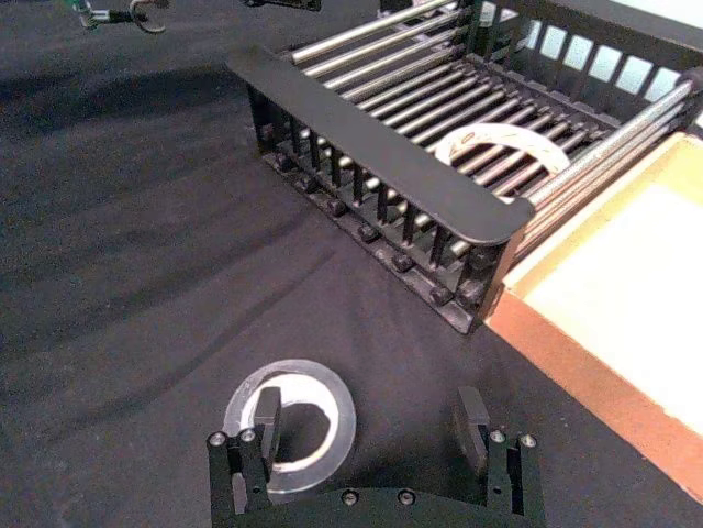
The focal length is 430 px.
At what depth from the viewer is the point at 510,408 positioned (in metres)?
0.217

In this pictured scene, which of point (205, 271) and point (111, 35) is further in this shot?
point (111, 35)

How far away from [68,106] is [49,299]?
0.237 meters

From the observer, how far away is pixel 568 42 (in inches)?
13.01

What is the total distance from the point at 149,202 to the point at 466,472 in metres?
0.275

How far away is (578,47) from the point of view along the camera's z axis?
1.469 feet

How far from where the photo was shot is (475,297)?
0.224 m

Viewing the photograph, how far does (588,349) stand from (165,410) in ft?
0.679

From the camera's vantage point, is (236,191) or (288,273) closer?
(288,273)

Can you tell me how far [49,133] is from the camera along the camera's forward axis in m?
0.376

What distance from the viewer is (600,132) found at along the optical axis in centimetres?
34.0

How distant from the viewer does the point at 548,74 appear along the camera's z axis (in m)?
0.428

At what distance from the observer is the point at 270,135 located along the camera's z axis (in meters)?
0.327

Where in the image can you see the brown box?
(648, 298)

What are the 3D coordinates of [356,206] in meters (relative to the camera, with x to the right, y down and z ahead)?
(0.002, -0.042, 0.282)

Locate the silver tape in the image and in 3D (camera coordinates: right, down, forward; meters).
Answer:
(343, 413), at (-0.005, 0.064, 0.193)

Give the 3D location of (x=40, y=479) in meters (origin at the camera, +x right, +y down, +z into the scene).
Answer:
(-0.147, 0.097, 0.200)

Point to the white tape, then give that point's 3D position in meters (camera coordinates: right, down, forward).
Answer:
[502,139], at (0.113, -0.099, 0.327)

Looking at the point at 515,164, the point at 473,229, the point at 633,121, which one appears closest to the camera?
the point at 473,229

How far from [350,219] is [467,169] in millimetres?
95

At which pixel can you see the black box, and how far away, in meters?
(363, 154), 0.209 meters
